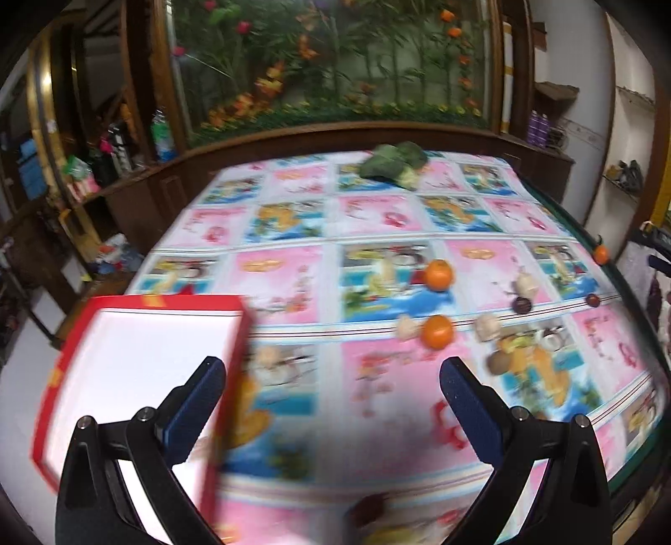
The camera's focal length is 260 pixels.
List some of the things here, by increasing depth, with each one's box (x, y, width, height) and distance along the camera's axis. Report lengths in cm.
1. orange fruit: [421, 315, 34, 35], 20.5 cm
2. garlic bulb: [474, 314, 26, 28], 20.6 cm
3. garlic bulb: [256, 345, 26, 24], 21.5 cm
4. brown round nut: [511, 296, 22, 18], 22.7 cm
5. garlic bulb: [395, 314, 24, 27], 23.5 cm
6. garlic bulb: [514, 272, 25, 28], 23.6 cm
7. orange fruit: [424, 260, 30, 32], 25.3 cm
8. green plastic bottle: [151, 109, 26, 53], 99.2 cm

